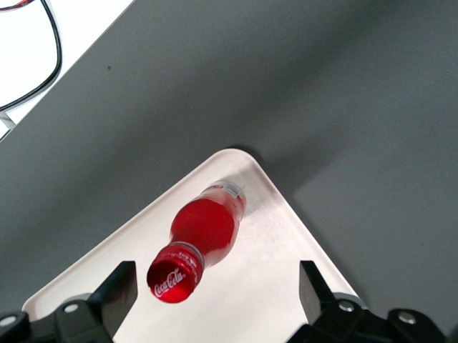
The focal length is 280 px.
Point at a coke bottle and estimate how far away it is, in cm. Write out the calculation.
Pixel: (204, 230)
Edges: (171, 228), (225, 255)
Span in the image = sqrt((225 - 171)**2 + (255 - 228)**2) = 60 px
Physical span ~ 4.3 cm
Depth = focal length * physical span / span in the image = 280 * 4.3 / 60 = 20.1 cm
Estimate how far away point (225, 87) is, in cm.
30.5
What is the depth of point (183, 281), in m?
0.146
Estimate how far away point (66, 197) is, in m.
0.339
